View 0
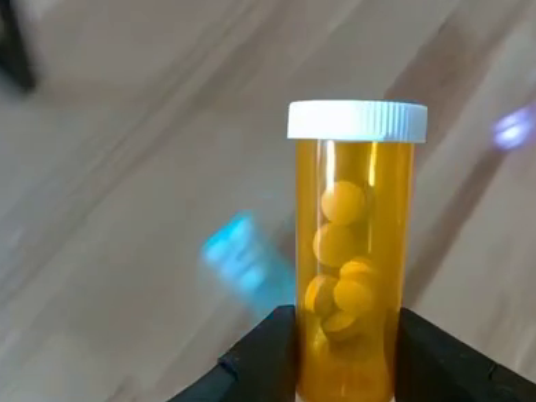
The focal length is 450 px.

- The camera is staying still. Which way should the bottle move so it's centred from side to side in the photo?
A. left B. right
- A
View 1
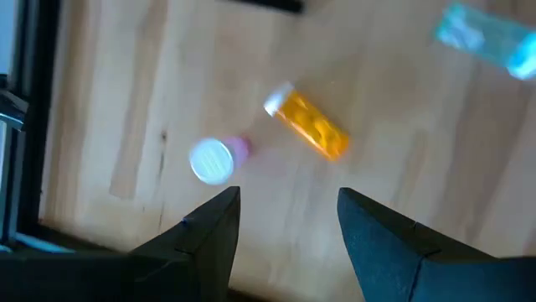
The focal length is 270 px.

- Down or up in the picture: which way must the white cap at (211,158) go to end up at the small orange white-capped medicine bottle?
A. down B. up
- B
